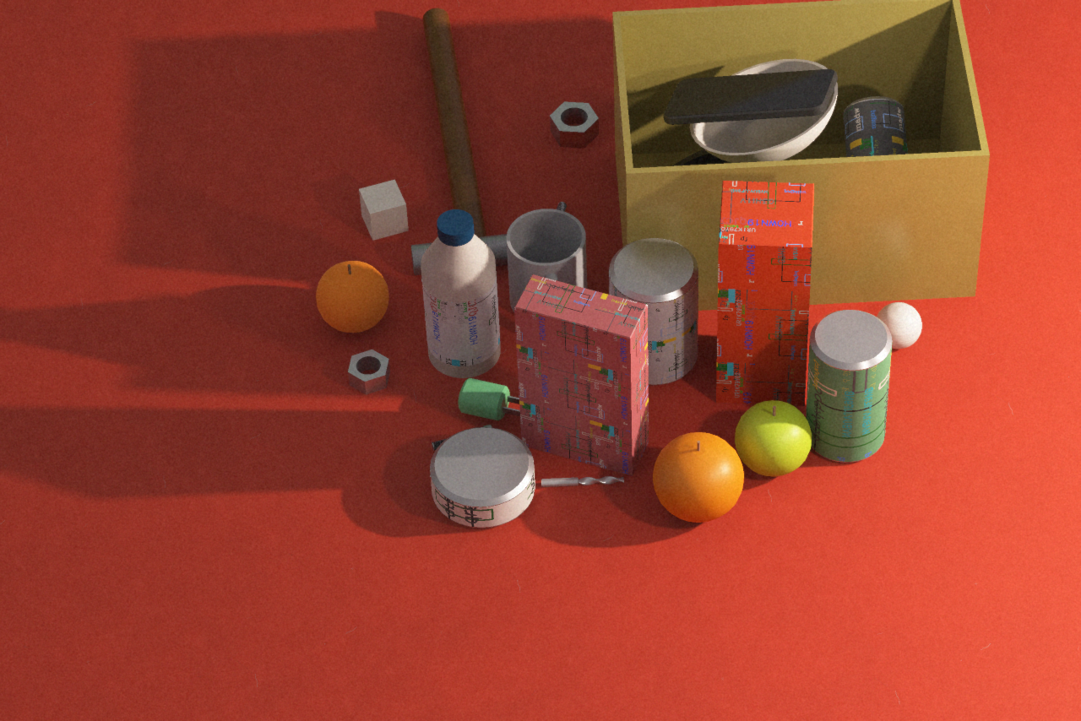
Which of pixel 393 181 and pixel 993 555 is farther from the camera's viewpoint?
pixel 393 181

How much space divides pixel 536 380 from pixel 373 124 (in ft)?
1.426

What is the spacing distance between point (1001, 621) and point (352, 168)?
0.750 m

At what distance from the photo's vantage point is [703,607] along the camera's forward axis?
8.262 ft

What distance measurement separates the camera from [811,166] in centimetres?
261.1

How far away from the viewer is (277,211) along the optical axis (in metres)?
2.831

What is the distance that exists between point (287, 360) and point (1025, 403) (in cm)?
62.6

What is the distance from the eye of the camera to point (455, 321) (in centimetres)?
263.8

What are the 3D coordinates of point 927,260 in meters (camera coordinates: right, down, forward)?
(0.330, -0.085, 2.700)

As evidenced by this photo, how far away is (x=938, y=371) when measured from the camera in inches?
105.47

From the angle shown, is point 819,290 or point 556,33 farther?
point 556,33

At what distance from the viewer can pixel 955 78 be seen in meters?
2.744

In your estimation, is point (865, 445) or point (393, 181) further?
point (393, 181)

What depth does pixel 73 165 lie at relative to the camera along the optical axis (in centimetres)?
288.0

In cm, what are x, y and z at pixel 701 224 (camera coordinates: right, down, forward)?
(13.5, -11.4, 265.6)

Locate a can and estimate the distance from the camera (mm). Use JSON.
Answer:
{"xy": [848, 385], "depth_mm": 2538}

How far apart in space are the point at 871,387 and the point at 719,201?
0.214m

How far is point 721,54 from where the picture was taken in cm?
277.6
